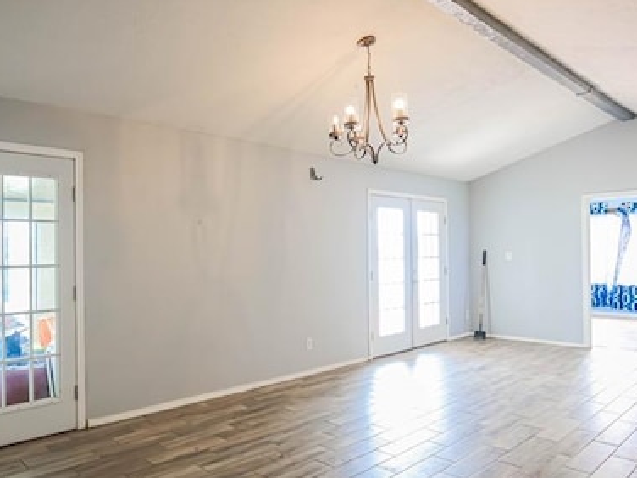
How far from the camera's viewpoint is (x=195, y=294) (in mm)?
4310

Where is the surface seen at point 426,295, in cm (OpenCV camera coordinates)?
(146, 80, 705)

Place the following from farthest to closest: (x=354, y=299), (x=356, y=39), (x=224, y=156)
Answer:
(x=354, y=299) > (x=224, y=156) > (x=356, y=39)

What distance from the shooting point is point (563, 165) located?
713 cm

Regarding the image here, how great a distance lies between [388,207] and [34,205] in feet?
13.9

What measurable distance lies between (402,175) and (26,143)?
182 inches

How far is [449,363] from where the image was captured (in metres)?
5.90

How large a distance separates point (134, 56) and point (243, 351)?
277 centimetres

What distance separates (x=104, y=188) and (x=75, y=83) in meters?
0.81

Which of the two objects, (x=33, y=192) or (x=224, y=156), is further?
(x=224, y=156)

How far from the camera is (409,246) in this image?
22.2 feet

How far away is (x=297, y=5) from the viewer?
306 cm

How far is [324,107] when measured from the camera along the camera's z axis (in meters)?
4.51

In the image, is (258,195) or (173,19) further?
(258,195)

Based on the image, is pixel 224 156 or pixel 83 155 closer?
pixel 83 155

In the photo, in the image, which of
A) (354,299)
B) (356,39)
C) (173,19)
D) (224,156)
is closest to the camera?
(173,19)

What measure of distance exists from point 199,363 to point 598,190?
18.3ft

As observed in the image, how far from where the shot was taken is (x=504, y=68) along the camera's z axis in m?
4.60

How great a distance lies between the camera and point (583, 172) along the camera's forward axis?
696cm

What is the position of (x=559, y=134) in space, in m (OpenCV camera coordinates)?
(3.11, -1.35, 6.86)

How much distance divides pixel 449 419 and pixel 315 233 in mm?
2347

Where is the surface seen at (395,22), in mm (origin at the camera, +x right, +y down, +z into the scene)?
(511, -1478, 3500)

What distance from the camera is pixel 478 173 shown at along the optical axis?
7714 mm
